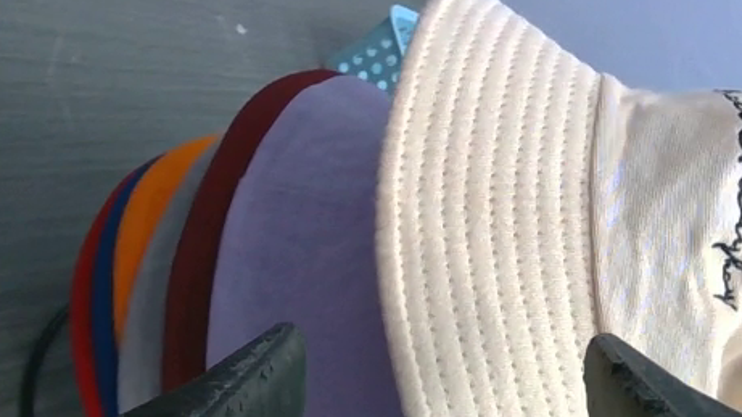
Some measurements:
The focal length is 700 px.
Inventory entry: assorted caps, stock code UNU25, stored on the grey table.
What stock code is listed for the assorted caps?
UNU25

Is the cream hat seen at <671, 272> to your left, gripper-wise? Answer yes or no.
no

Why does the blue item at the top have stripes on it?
It has pale dots, not stripes.

Is the coloured brims seen at <140, 289> on the gripper's right or left side?
left

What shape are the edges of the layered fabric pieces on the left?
Their edges are curved, like rounded arcs.

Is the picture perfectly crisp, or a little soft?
A little soft

Depth estimate for the cream hat seen at <671, 272>, please. Answer in cm. No need to be exact. Just the number.
19

